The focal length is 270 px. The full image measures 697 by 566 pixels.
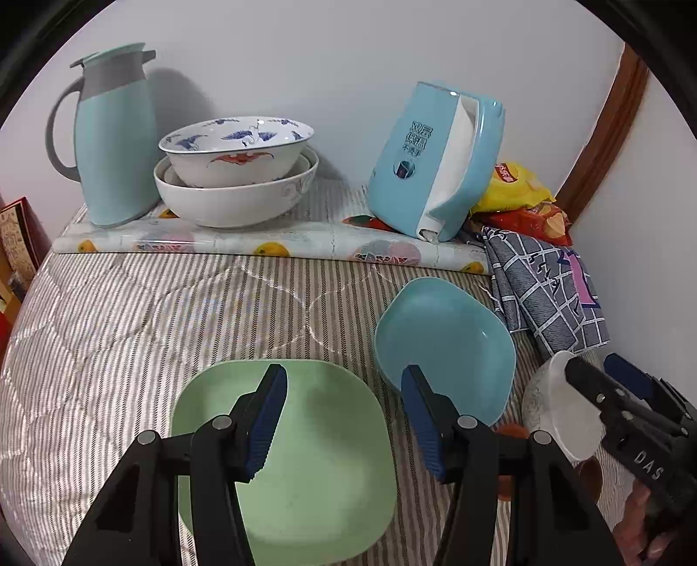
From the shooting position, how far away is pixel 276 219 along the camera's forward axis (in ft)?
1.022

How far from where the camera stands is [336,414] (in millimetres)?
178

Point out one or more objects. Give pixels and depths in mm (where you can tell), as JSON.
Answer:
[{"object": "green plate", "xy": [296, 461], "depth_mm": 163}, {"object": "striped bench cover", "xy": [130, 314], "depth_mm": 200}, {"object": "blue plate", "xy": [448, 348], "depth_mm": 251}, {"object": "pale green thermos jug", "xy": [116, 144]}]

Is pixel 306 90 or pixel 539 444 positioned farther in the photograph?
pixel 306 90

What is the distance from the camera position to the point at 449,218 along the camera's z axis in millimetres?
307

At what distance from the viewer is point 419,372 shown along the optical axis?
0.355ft

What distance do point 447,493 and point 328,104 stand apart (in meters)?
0.482

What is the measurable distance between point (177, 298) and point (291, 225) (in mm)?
149

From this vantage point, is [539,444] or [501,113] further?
[501,113]

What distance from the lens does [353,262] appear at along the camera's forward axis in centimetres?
29.9

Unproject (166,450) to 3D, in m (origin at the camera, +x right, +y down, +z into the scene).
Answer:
(-0.058, 0.048, 0.063)

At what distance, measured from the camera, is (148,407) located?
16.1 cm

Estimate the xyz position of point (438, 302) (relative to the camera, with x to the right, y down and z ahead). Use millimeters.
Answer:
(99, 0, 273)

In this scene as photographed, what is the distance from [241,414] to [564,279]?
0.448 metres

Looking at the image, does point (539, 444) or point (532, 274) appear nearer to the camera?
point (539, 444)

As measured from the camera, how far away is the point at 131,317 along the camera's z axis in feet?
0.653

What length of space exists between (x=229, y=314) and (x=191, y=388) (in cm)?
9.1

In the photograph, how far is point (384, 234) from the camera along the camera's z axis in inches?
11.88
